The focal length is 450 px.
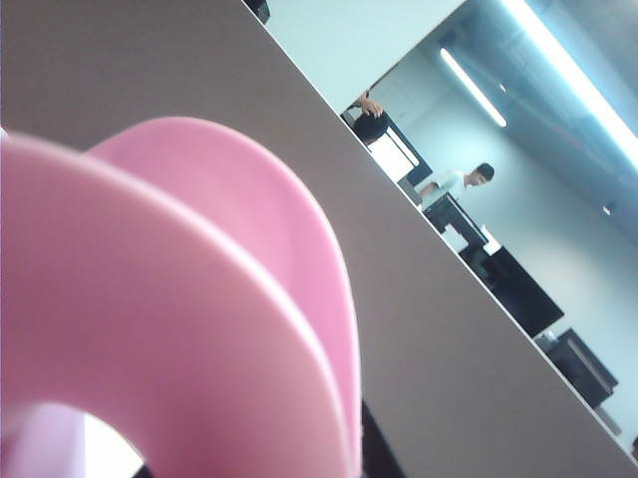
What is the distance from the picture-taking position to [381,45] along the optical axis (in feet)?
6.149

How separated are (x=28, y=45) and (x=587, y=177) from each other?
4.669m

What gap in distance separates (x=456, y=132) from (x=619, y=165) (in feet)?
4.944

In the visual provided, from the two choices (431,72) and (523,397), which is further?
(431,72)

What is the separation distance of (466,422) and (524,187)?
4329 mm

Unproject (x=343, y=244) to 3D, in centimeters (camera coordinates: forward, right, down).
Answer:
(49.3, 2.0, 0.8)

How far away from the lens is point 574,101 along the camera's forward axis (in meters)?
4.338

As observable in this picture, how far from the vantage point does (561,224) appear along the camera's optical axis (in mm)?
4264

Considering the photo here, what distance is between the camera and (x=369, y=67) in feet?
6.290

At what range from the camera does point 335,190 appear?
48.6 centimetres

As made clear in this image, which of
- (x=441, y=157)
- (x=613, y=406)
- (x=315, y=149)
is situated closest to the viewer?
(x=315, y=149)

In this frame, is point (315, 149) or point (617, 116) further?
point (617, 116)

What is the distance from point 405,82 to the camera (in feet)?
15.740

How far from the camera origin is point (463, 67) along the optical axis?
4676 millimetres

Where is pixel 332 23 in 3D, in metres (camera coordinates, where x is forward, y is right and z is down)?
(1.796, 0.031, -0.846)

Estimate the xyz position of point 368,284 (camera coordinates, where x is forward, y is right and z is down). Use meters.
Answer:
(0.497, 0.048, 0.051)

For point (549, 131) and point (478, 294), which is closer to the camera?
point (478, 294)

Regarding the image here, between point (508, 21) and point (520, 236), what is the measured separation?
197.9cm

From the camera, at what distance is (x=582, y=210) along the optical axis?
4.235 metres

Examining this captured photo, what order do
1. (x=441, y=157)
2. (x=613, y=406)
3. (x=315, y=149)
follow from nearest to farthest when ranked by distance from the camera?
(x=315, y=149)
(x=613, y=406)
(x=441, y=157)

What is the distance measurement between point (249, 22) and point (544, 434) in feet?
1.776

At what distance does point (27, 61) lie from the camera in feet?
1.693

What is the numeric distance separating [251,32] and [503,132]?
4.534 metres
